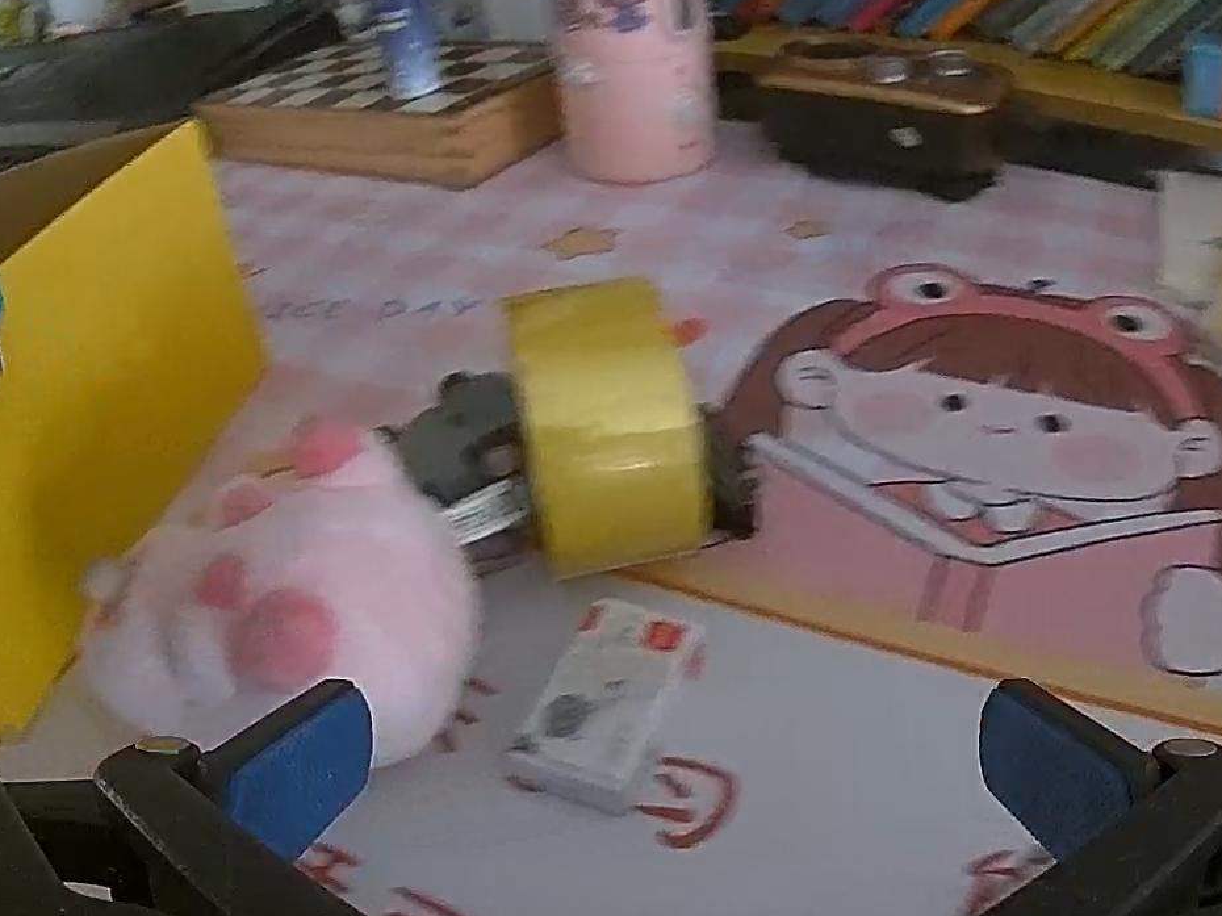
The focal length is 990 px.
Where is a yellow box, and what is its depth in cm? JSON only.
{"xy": [90, 398], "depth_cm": 29.8}
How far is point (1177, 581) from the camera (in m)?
0.274
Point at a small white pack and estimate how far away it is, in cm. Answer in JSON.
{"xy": [605, 701], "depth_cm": 24.3}
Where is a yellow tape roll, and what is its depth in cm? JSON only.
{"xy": [609, 425], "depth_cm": 24.9}
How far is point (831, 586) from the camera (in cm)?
29.0
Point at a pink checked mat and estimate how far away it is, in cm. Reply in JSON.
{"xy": [838, 214], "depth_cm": 48.6}
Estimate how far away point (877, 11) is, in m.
0.605
